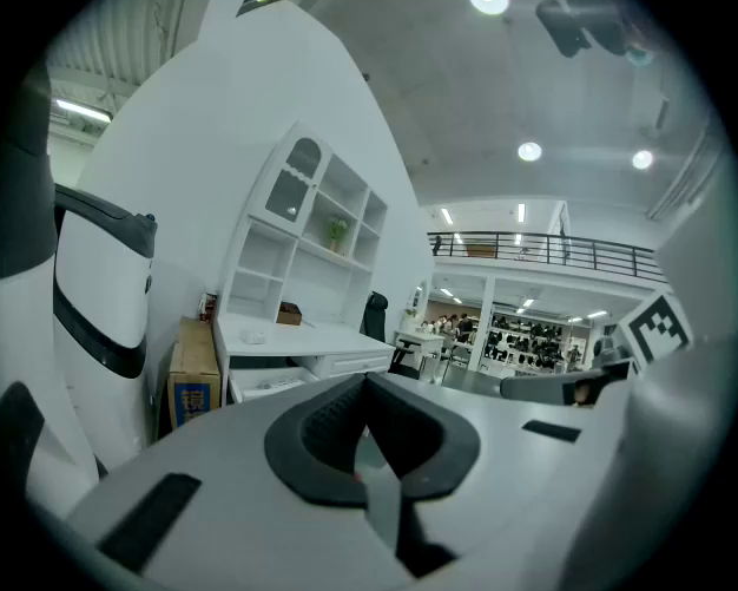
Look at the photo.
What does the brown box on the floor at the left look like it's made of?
Cardboard.
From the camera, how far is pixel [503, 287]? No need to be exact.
Roughly 14 ft.
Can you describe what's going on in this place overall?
A robot's black gripper is held over a grey tabletop in a large, bright indoor space with white walls. A white desk with a shelving hutch stands against the wall, with a cardboard box beside it. Farther back there are people, more furniture and an upper level with a railing.
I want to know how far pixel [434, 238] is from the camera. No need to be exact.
Roughly 16 ft.
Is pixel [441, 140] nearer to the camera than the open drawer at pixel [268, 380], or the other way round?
I'd say the open drawer at pixel [268, 380].
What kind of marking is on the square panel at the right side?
It has a black and white blocky pattern, like a fiducial marker.
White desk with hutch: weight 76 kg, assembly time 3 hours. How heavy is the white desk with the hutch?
The white desk with the hutch weighs 76 kg.
